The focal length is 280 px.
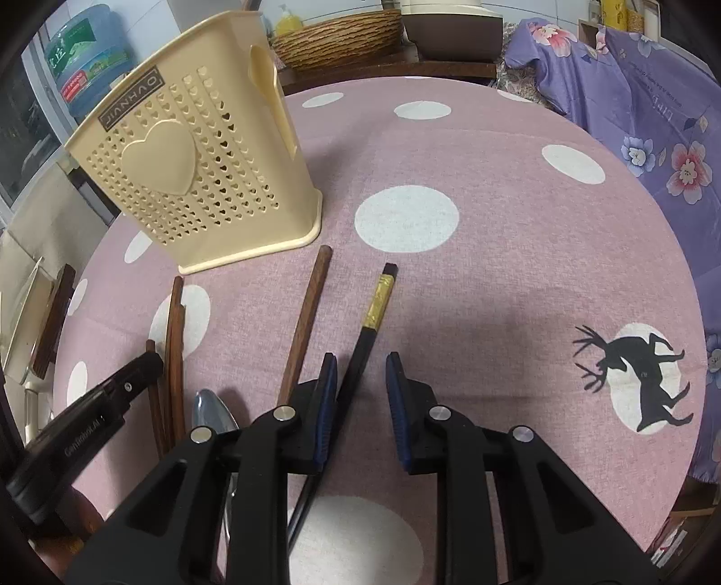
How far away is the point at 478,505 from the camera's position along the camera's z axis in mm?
40

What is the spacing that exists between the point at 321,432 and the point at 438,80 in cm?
49.7

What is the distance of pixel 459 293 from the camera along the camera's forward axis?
0.142 m

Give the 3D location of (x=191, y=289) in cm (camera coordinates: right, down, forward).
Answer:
(-13.5, -0.1, 19.1)

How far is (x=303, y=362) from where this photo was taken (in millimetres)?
140

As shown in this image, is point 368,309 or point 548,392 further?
point 368,309

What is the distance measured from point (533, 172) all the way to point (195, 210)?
0.852 feet

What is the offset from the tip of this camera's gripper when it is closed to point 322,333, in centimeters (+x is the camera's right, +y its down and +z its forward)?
(-2.2, -1.4, 1.8)

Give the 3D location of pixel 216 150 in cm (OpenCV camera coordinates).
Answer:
(-7.6, -7.4, 11.8)

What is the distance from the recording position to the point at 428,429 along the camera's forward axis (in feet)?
0.231

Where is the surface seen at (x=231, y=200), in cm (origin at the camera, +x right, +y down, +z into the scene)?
(-8.0, -5.6, 15.1)

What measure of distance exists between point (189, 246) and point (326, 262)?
0.110 metres

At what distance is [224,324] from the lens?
164 millimetres

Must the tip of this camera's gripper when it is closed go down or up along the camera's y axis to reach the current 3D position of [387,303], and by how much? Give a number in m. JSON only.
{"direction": "up", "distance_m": 0.030}

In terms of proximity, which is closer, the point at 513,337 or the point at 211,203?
the point at 513,337

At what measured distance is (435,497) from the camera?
3.60 inches

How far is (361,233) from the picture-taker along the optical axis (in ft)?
0.595

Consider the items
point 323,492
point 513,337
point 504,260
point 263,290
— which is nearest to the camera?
point 323,492

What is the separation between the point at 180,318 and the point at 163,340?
25mm

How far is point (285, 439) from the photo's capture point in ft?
0.221

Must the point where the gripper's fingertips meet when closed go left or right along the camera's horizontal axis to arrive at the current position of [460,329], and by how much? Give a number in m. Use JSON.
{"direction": "right", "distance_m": 0.049}

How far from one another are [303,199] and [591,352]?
7.65 inches

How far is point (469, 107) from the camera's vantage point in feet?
0.888

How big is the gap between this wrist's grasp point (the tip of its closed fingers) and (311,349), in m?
0.031

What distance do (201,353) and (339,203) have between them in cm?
14.6

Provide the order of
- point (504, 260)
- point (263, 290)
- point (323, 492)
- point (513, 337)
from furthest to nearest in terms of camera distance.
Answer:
point (263, 290) > point (504, 260) > point (513, 337) > point (323, 492)
